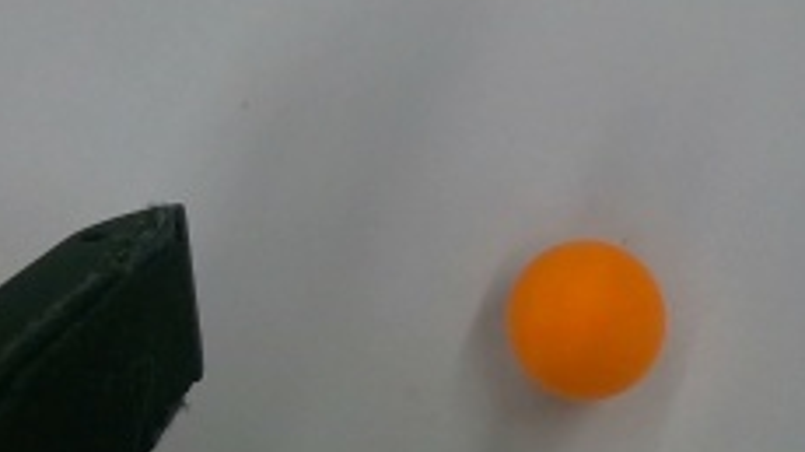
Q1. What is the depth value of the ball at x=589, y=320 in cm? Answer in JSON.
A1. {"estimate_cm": 18.1}

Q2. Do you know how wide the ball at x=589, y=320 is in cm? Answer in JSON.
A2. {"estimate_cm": 3.9}

